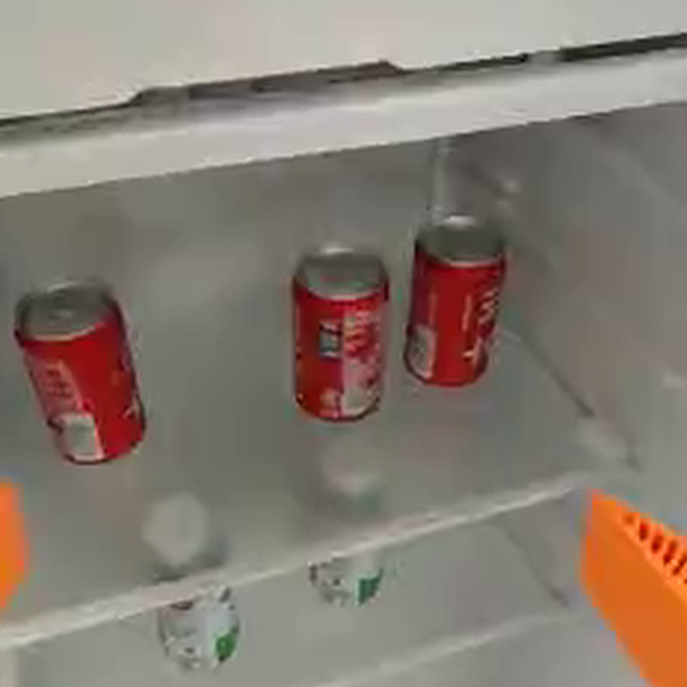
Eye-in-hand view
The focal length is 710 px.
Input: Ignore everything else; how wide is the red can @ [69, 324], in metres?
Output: 0.055 m
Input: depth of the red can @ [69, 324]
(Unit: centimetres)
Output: 37.9 cm
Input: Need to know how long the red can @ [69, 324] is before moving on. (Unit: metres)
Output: 0.105 m
